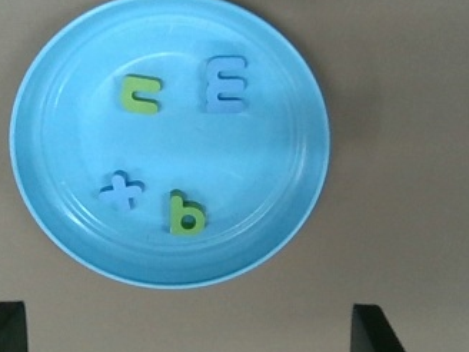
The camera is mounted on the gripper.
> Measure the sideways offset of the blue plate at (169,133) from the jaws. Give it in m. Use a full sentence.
In the left-right direction, the blue plate is displaced from the claw by 0.026 m to the left.
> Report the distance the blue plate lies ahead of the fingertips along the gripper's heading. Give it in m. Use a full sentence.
Moving straight along its axis, the tool tip reaches the level of the blue plate after 0.206 m.
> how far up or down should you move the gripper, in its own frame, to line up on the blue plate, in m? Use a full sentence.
The tool-frame vertical offset from the gripper line to the blue plate comes out to 0.040 m up.
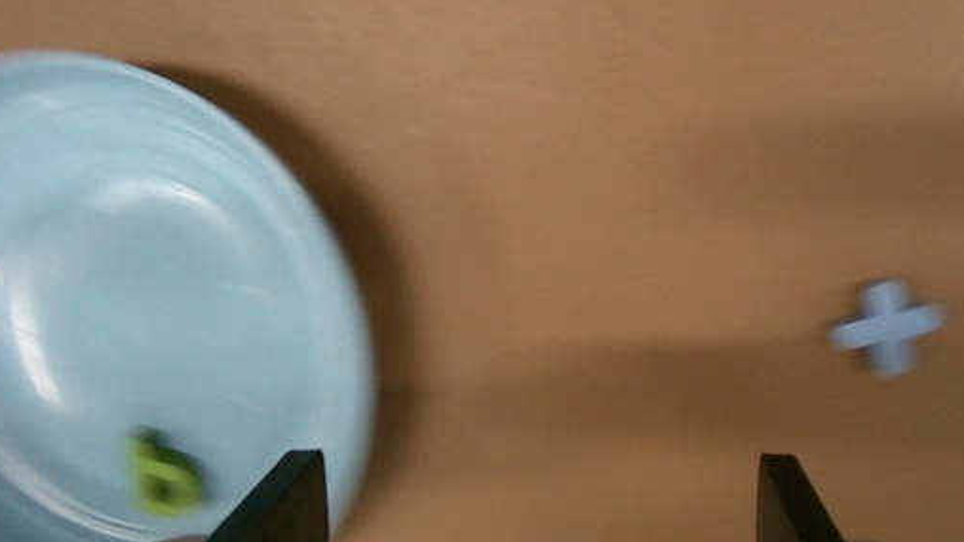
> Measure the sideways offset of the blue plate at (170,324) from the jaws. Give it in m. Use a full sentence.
In the left-right direction, the blue plate is displaced from the claw by 0.140 m to the left.
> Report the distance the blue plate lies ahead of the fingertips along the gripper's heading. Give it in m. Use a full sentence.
Moving straight along its axis, the tool tip reaches the level of the blue plate after 0.099 m.
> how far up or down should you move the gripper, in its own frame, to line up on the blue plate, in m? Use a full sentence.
The tool-frame vertical offset from the gripper line to the blue plate comes out to 0.015 m up.
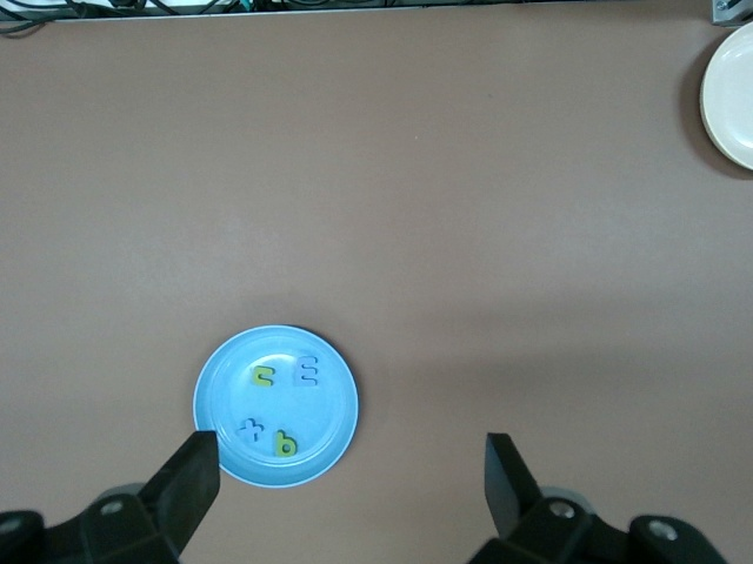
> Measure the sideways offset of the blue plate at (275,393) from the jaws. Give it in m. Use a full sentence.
In the left-right direction, the blue plate is displaced from the claw by 0.121 m to the left.
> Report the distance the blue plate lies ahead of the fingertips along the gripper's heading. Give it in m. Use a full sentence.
Moving straight along its axis, the tool tip reaches the level of the blue plate after 0.399 m.
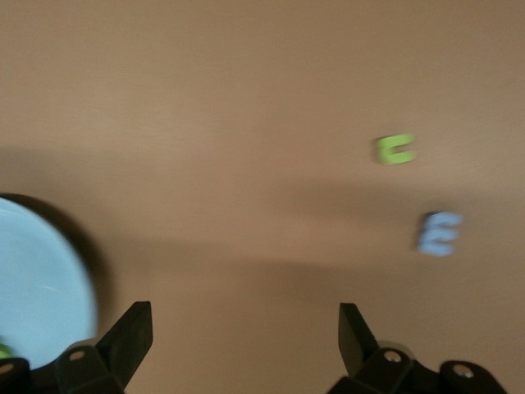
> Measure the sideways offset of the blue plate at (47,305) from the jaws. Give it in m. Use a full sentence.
In the left-right direction, the blue plate is displaced from the claw by 0.187 m to the left.
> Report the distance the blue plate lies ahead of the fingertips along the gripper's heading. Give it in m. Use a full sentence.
Moving straight along its axis, the tool tip reaches the level of the blue plate after 0.118 m.
